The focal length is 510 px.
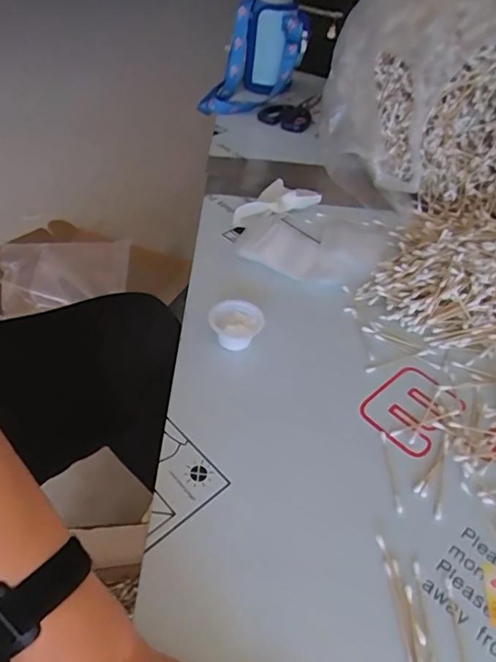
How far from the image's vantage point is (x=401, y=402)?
1.590ft

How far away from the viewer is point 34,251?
1.08 m

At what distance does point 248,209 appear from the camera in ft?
2.19

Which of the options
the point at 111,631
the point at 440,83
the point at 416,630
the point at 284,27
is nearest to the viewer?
the point at 111,631

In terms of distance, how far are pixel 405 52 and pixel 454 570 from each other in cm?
60.7

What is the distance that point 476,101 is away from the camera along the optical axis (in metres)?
0.65

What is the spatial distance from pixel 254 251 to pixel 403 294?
176 millimetres

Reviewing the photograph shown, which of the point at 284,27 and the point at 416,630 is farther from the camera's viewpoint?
the point at 284,27

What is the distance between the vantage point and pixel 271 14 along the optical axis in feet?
2.98

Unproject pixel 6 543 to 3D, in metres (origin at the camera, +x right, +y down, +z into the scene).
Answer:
(-0.123, 0.108, 0.259)

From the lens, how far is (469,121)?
2.137 feet

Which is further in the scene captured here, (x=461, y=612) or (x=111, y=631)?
(x=461, y=612)

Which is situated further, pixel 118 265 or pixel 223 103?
pixel 118 265

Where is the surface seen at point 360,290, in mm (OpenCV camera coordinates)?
(128, -47, 586)

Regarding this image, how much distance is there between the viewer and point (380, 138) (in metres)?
0.67

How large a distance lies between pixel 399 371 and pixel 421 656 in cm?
24.6

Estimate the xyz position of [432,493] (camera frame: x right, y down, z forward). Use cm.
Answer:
(15.0, 13.2, 42.0)

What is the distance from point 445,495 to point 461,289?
0.736 ft

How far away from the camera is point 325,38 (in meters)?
1.00

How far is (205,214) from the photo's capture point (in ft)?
2.31

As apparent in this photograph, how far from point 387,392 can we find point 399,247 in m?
0.23

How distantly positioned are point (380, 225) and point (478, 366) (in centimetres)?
24.2

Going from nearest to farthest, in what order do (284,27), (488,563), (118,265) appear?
(488,563)
(284,27)
(118,265)
